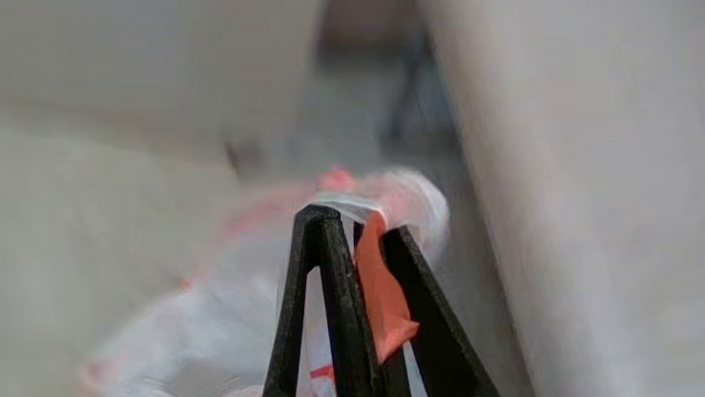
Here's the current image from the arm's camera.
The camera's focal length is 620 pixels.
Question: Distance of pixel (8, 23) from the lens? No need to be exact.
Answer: 667 millimeters from the camera.

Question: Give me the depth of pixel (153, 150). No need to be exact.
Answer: It's roughly 829 millimeters from the lens.

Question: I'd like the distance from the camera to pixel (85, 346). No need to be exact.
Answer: That's 675 millimeters.

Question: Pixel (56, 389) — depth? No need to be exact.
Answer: That's 645 millimeters.

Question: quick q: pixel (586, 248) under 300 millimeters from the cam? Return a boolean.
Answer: False

